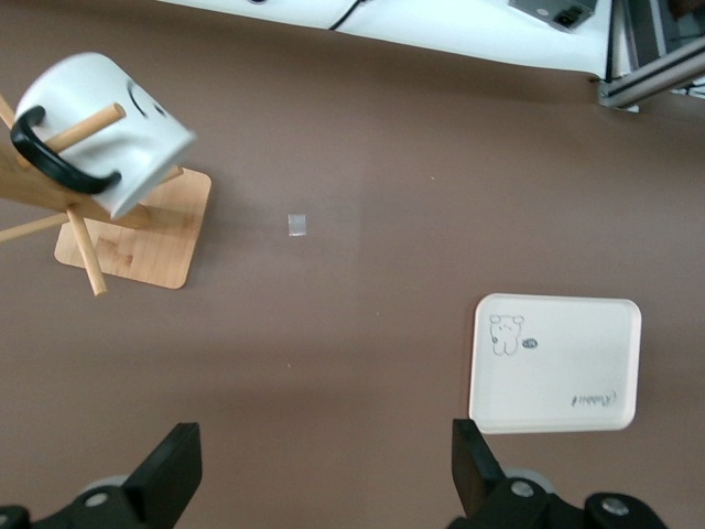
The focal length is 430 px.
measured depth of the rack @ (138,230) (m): 0.557
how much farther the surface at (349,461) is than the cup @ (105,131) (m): 0.348
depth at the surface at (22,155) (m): 0.255
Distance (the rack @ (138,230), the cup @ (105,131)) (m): 0.307
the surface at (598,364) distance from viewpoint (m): 0.711
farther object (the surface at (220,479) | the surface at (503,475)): surface at (220,479)
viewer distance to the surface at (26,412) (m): 0.539
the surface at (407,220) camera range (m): 0.640
